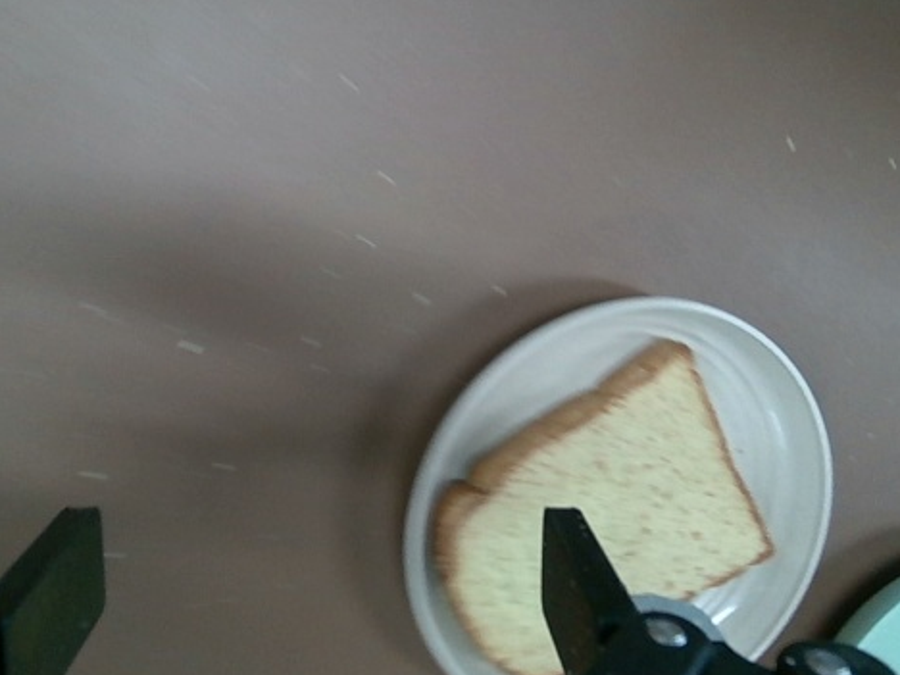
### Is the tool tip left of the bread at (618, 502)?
yes

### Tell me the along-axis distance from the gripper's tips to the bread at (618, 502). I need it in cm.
15.1 cm

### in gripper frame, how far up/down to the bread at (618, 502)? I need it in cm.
6.4 cm down

